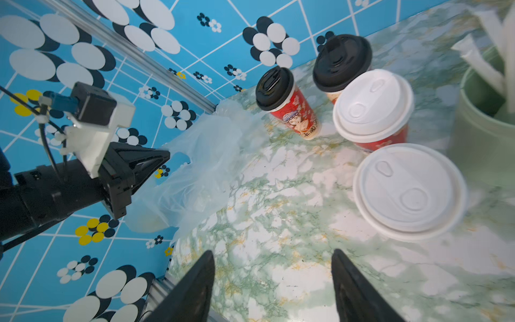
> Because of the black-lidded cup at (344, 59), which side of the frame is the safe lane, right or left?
left
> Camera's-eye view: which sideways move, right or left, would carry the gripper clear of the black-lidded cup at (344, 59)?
left
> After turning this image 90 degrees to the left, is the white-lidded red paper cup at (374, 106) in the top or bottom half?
top
